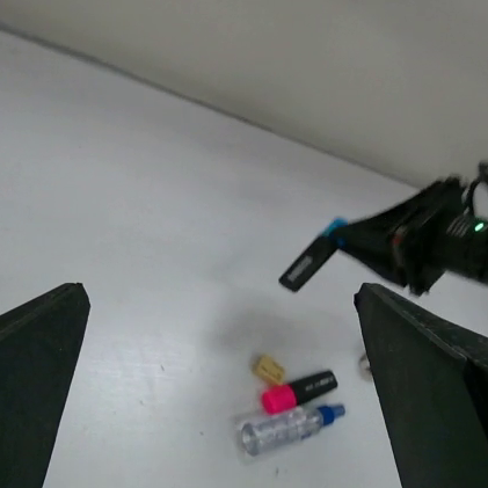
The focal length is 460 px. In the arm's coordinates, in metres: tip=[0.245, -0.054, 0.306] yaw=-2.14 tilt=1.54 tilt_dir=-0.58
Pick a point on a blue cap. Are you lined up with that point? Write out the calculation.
Blue cap: pixel (330, 413)
Going straight down, the gripper lands at: (58, 464)
Gap right in the image ~ 0.265 m
Gap up in the image ~ 0.071 m
Image right, in the arm's axes = (cos(yaw), sin(yaw)) = (cos(-2.14), sin(-2.14)) = (-0.539, -0.842)
Image up, in the arm's axes = (-sin(yaw), cos(yaw)) = (0.842, -0.539)
Move = gap right * image right + gap up * image up = 0.265 * (-0.539, -0.842) + 0.071 * (0.842, -0.539) = (-0.083, -0.261) m
Goal = tip + move = (0.245, -0.054) + (-0.083, -0.261) = (0.162, -0.315) m
Distance to move = sqrt((-0.083)**2 + (-0.261)**2) = 0.274 m
Lined up (within 0.02 m)? 0.274 >= 0.02, so no
